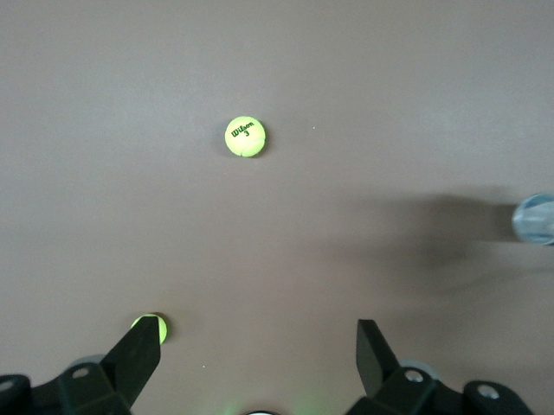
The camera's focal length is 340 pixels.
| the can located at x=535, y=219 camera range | 56cm. |
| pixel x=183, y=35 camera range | 59cm. |
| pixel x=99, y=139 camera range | 63cm. |
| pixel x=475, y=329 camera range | 67cm. |
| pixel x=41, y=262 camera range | 67cm. |
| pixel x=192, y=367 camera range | 70cm. |
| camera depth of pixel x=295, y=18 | 58cm. |
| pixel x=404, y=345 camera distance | 68cm. |
